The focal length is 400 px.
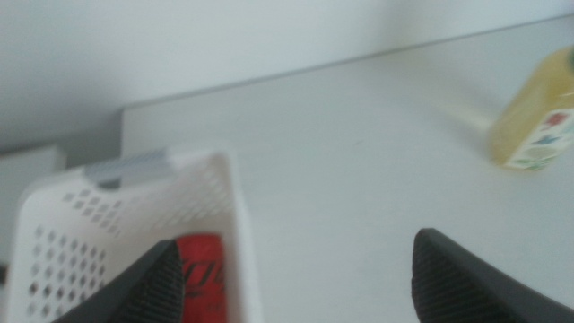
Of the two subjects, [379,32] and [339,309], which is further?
[379,32]

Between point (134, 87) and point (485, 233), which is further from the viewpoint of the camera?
point (134, 87)

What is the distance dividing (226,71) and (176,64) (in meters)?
0.061

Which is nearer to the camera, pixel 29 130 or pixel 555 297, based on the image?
pixel 555 297

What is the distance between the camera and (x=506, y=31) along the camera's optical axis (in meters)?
0.526

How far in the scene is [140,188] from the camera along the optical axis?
37.0cm

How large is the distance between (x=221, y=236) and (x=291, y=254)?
0.251 feet

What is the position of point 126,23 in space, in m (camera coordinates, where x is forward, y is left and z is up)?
(0.411, 0.166, 0.141)

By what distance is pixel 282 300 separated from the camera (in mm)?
408

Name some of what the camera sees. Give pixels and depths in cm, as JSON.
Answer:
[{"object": "can", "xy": [199, 275], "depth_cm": 38.6}, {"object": "dustbin", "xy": [90, 223], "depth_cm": 40.4}]

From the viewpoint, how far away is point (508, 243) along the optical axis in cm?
40.7

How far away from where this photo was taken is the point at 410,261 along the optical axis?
411mm

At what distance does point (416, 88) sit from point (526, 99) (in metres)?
0.140

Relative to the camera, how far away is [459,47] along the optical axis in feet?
1.725

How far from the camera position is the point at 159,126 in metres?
0.528

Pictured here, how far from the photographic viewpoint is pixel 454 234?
0.418 m

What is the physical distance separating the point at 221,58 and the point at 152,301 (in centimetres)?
42.1

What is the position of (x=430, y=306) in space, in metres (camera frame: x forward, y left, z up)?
(0.105, -0.036, -0.037)
